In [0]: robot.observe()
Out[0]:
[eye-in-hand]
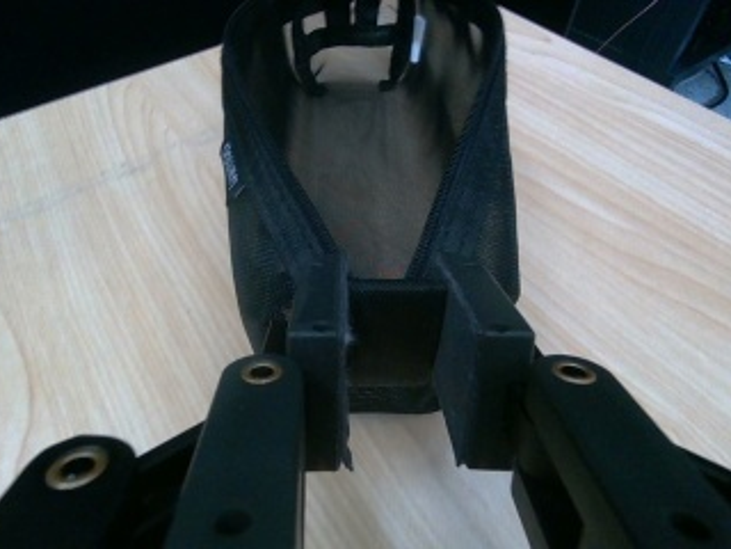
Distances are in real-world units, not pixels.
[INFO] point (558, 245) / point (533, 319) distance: 42 millimetres.
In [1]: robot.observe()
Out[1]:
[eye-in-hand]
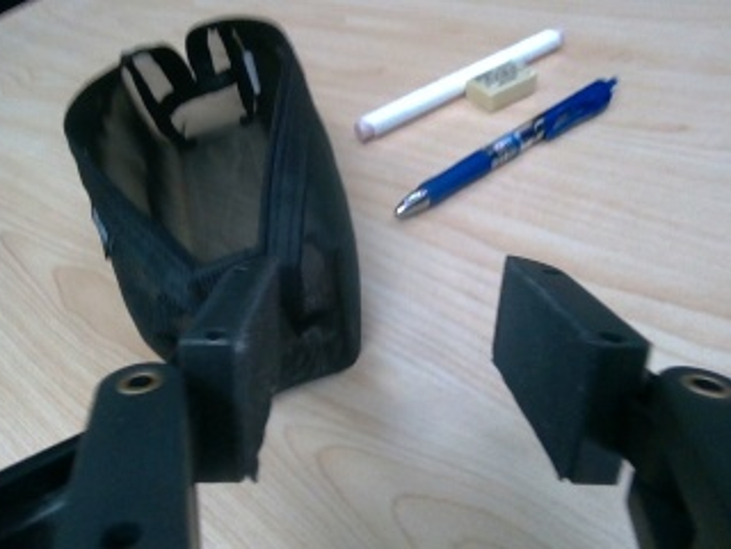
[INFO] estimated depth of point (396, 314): 200 millimetres.
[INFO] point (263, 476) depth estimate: 164 millimetres.
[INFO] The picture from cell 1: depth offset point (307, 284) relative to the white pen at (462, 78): -131 millimetres.
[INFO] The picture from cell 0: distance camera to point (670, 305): 197 millimetres.
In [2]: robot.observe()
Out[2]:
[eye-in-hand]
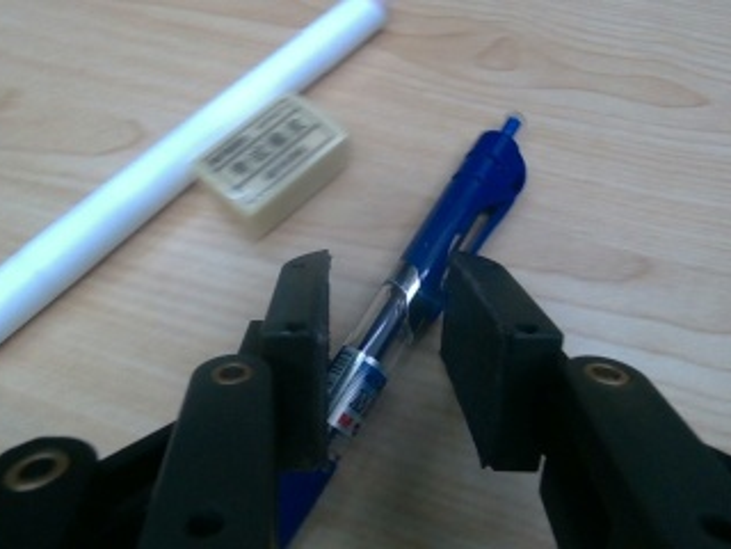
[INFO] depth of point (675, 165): 135 millimetres.
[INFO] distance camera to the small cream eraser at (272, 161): 116 millimetres.
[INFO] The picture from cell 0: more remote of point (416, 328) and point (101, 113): Point (101, 113).
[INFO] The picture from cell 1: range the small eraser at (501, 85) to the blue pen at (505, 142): 50 millimetres.
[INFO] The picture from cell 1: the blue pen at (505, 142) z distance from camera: 244 millimetres.
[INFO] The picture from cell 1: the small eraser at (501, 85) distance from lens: 274 millimetres.
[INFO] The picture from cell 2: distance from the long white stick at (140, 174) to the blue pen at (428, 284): 73 millimetres.
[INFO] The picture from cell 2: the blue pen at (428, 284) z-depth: 96 millimetres.
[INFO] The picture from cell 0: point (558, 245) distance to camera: 214 millimetres.
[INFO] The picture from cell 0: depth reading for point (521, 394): 77 millimetres.
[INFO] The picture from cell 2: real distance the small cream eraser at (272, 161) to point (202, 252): 28 millimetres.
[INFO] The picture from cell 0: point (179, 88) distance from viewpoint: 281 millimetres.
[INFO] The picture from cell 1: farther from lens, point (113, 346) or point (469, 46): Point (469, 46).
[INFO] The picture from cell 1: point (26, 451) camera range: 180 millimetres.
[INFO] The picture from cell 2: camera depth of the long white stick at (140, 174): 115 millimetres.
